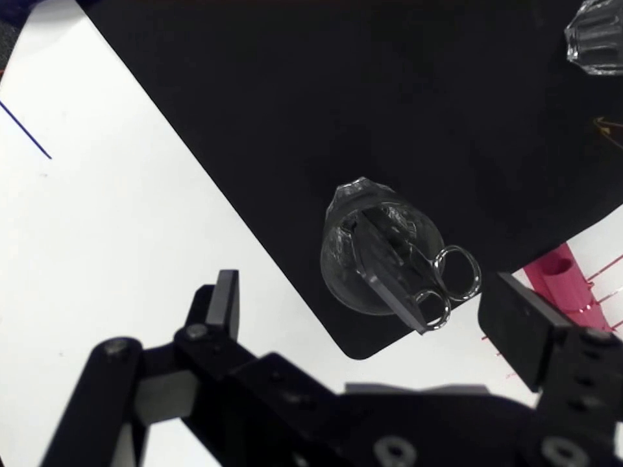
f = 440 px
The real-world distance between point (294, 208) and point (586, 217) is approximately 0.27 metres.
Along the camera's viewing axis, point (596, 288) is 0.45 metres out.
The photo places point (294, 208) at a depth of 0.40 metres.
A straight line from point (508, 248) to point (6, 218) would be 0.46 metres long.
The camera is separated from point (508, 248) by 0.43 metres.
